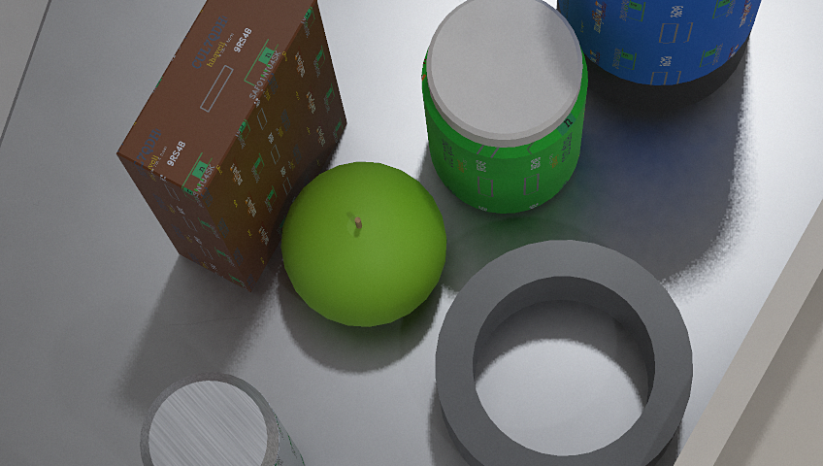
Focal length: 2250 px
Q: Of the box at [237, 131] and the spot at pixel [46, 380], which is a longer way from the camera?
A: The spot at pixel [46, 380].
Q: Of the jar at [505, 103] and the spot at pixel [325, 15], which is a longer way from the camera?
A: The spot at pixel [325, 15].
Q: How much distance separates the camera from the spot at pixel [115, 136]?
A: Around 1017 mm.
